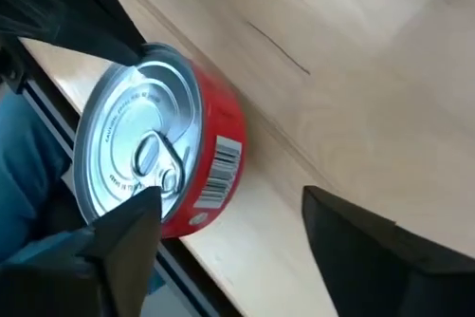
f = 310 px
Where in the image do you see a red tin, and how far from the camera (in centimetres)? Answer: <163, 160>, 13 centimeters
